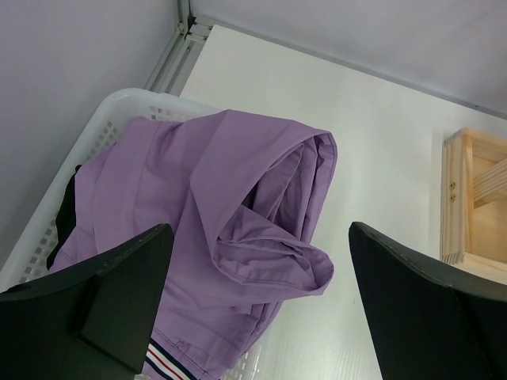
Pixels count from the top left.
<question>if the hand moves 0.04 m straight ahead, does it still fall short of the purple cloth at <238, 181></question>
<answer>yes</answer>
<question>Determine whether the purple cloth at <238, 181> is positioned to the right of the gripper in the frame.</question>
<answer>no</answer>
